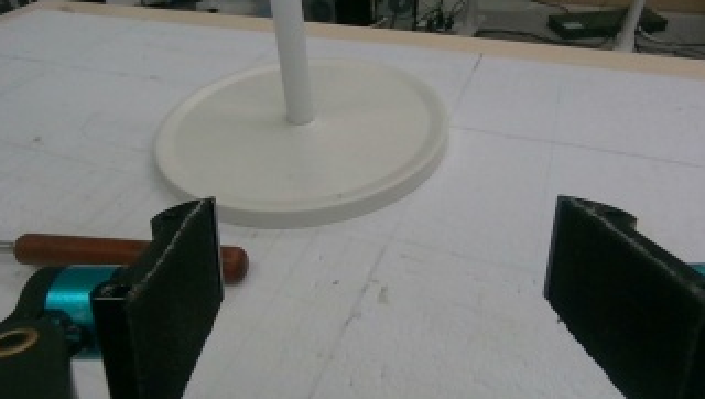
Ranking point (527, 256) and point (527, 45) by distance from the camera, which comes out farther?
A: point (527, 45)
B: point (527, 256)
A: point (527, 45)

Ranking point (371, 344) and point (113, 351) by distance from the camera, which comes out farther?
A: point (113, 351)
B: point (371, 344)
B: point (371, 344)

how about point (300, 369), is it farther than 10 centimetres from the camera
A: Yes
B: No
A: Yes

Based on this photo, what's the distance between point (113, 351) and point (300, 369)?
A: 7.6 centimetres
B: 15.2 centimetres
B: 15.2 centimetres

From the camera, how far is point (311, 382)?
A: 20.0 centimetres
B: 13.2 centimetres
A: 20.0 centimetres

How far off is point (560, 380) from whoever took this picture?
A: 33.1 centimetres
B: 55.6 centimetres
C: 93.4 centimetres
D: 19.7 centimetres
D: 19.7 centimetres

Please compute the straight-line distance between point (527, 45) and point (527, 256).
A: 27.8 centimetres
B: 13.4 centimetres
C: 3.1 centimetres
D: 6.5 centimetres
A: 27.8 centimetres

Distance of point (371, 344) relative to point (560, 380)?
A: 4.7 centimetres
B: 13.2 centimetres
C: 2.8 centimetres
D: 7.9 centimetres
D: 7.9 centimetres

